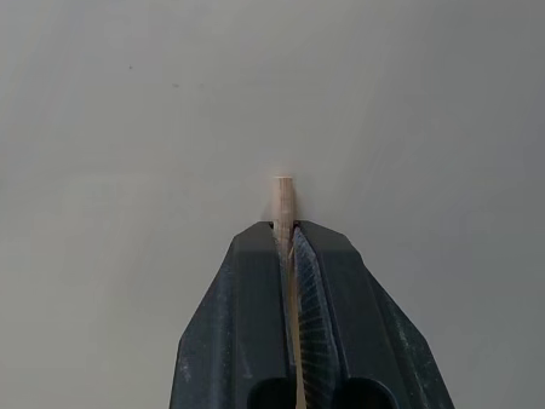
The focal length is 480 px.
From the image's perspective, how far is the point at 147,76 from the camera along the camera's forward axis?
0.344ft

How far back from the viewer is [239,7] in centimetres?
10.8

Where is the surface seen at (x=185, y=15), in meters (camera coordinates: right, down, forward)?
(-0.020, -0.043, 0.107)

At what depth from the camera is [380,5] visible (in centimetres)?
11.2

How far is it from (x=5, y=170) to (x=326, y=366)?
79 mm

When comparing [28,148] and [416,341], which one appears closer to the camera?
[416,341]

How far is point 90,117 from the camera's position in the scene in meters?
0.10

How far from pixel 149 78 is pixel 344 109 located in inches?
1.74

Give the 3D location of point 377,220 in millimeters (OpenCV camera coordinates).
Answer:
(23, 4, 109)

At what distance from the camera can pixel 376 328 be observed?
68 mm

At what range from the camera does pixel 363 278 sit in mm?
75

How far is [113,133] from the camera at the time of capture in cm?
10.4

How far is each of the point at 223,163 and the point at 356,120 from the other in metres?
0.03

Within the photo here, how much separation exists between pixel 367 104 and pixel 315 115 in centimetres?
1.2

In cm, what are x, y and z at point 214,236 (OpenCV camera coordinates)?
(-1.3, 0.7, 10.5)

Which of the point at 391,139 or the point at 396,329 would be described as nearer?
the point at 396,329

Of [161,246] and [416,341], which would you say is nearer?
[416,341]

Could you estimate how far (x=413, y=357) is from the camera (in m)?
0.07

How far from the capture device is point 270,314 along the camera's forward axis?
0.07 meters
